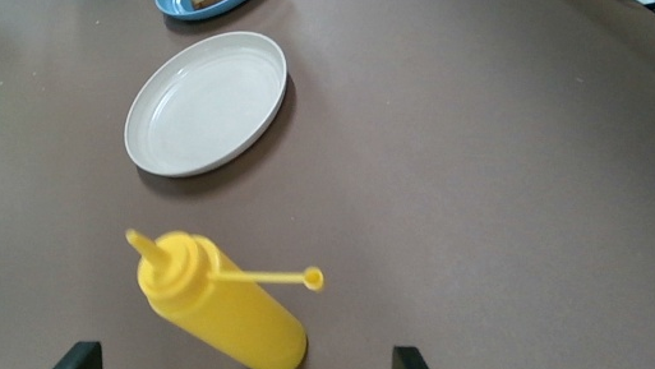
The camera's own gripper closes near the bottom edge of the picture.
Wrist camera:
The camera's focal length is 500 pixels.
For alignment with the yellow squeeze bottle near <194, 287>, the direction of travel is left.
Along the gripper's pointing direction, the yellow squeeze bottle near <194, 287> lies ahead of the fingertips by 3.6 in.
